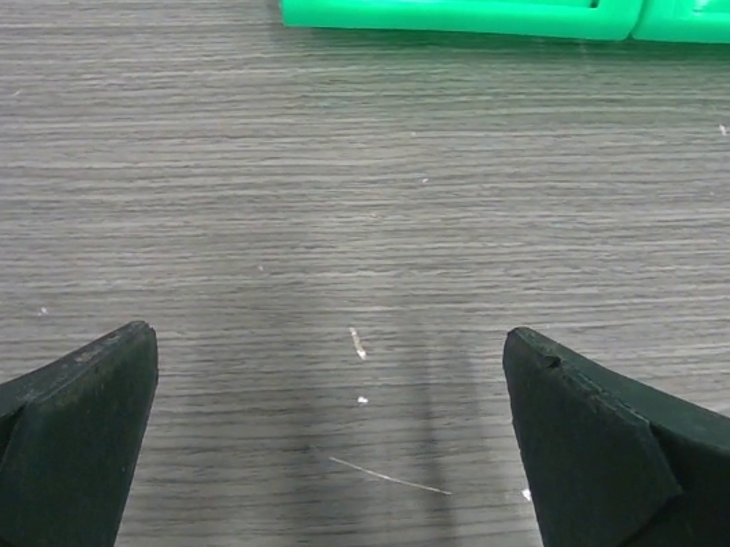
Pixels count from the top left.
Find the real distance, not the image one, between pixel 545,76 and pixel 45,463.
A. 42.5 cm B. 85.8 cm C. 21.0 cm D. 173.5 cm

C

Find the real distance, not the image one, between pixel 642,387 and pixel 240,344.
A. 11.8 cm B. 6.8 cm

A

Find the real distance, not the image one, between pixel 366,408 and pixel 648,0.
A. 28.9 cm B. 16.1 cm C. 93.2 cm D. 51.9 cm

B

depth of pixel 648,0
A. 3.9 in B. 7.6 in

B

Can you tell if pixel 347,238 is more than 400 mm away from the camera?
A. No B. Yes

A

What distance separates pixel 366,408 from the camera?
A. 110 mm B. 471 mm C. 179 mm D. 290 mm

C

